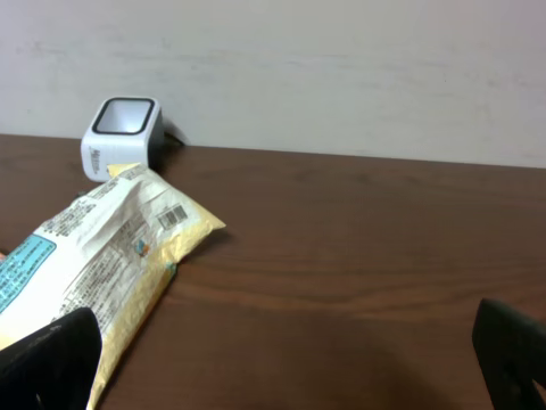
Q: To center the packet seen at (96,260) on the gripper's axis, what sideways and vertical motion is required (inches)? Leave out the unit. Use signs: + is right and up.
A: (-5.4, -3.2)
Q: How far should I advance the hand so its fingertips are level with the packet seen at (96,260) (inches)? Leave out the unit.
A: 6.2
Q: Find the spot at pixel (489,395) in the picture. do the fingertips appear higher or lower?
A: higher
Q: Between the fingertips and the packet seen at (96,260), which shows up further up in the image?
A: the packet seen at (96,260)
